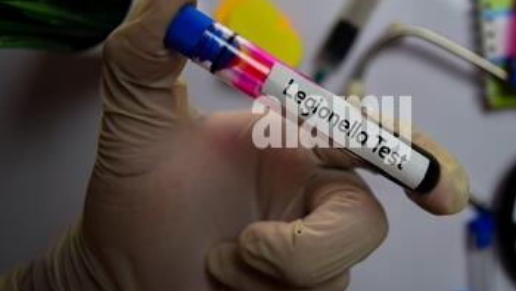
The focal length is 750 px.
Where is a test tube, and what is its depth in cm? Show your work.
Position in the image: (300, 99)
Endpoints: (173, 19), (435, 182)
Size in the image = √((435 - 173)² + (182 - 19)²) = 309 px
Actual size ≈ 11.6 cm
Depth = focal length × actual size / size in the image = 750 × 11.6 / 309 = 28.2 cm
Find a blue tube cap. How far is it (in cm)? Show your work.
Position in the image: (187, 30)
Endpoints: (174, 49), (199, 11)
Size in the image = √((199 - 174)² + (49 - 11)²) = 45 px
Actual size ≈ 1.7 cm
Depth = focal length × actual size / size in the image = 750 × 1.7 / 45 = 28.3 cm
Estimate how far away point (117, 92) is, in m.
0.303
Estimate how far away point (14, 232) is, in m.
0.392
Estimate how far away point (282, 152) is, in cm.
32.4
